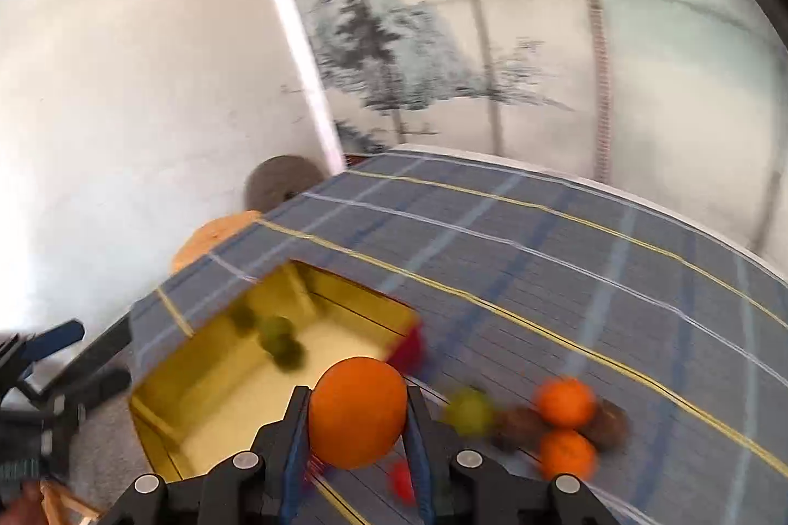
Does reaching the orange fruit at (357,411) with the camera take a longer move than reaching the green fruit at (469,408)?
A: no
B: yes
Answer:
A
To push the orange fruit at (357,411) away from the dark wrinkled brown fruit at (608,428), which side of the orange fruit at (357,411) does my hand go on, left or right, from the camera's view?
A: right
B: left
Answer:
A
After turning this image a quarter turn clockwise, is the orange fruit at (357,411) above or below the dark wrinkled brown fruit at (608,428)?
A: above
B: below
Answer:
A
Would a student be correct in claiming the camera is closer to the green fruit at (469,408) than to the orange fruit at (357,411)?
A: yes
B: no
Answer:
B
